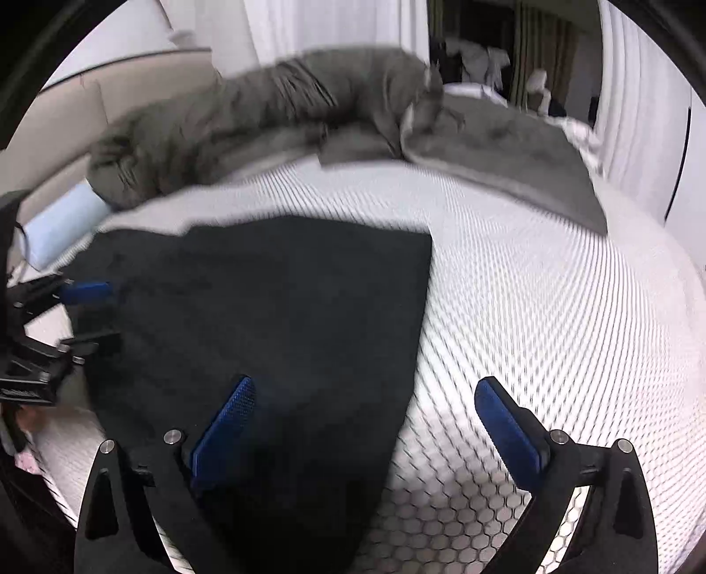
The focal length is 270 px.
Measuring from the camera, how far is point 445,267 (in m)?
0.27

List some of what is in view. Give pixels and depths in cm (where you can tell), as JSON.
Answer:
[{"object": "bed", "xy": [551, 309], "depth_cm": 21.3}, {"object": "light blue roll", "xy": [61, 220]}]

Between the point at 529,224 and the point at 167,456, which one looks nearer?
the point at 167,456

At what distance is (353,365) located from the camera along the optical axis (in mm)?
190

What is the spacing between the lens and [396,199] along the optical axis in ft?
1.25

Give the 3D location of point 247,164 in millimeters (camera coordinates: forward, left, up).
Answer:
(516, 257, 307)

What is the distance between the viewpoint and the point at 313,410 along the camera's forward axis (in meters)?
0.17

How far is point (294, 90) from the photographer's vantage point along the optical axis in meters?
0.48

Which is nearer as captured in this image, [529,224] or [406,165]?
[529,224]

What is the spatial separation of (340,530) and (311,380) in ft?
0.34

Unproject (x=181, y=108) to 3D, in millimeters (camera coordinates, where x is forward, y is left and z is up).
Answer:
(425, 445, 474)

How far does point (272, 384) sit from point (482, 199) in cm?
38.9

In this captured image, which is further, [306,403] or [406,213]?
[406,213]

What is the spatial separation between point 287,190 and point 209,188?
25.6 cm

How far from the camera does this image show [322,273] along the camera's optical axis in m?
0.25

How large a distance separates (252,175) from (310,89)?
0.828 feet

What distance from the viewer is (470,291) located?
241 millimetres

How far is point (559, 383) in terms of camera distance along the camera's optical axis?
16.3cm
